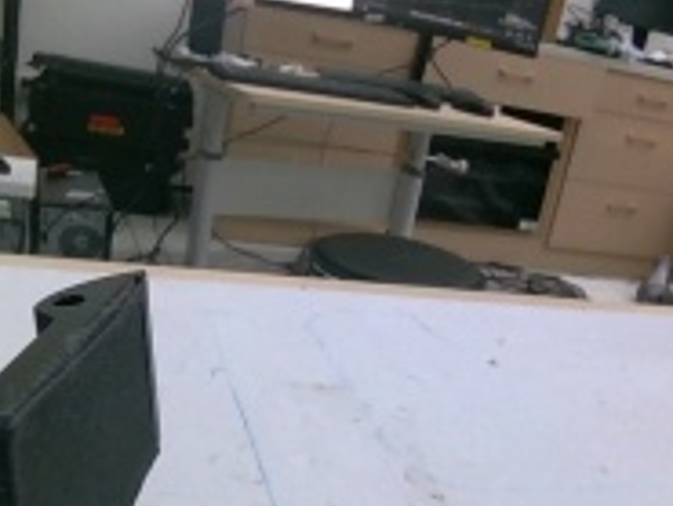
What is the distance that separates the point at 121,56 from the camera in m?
2.944

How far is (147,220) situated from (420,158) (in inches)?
42.46

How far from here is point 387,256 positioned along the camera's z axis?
138.2cm

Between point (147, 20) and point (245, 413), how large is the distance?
2.851m

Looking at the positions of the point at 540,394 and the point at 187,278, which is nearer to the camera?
the point at 540,394

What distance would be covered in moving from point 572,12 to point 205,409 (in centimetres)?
327.1

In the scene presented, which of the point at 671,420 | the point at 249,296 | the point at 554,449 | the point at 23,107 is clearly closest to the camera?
the point at 554,449

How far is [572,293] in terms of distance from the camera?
2833mm

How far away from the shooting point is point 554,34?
2.834 meters

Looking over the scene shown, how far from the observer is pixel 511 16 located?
2.021 metres

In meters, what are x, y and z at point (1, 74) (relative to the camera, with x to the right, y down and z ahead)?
(-1.147, -0.611, 2.756)

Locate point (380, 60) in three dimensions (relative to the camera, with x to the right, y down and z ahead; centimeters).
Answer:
(15.0, -65.0, 268.2)

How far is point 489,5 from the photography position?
2.004 m

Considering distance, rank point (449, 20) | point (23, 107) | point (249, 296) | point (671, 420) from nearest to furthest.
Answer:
point (671, 420) → point (249, 296) → point (449, 20) → point (23, 107)

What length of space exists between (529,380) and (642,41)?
333.6cm

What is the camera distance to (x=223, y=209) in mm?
2034

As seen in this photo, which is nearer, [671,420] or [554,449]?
[554,449]

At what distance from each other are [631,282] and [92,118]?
216.4cm

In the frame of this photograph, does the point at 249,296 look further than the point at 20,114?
No

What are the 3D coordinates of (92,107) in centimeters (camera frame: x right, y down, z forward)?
(-80.7, -48.2, 265.8)

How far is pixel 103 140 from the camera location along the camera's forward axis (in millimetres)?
2696

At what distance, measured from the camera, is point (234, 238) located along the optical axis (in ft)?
7.596

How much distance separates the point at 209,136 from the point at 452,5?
0.698 m
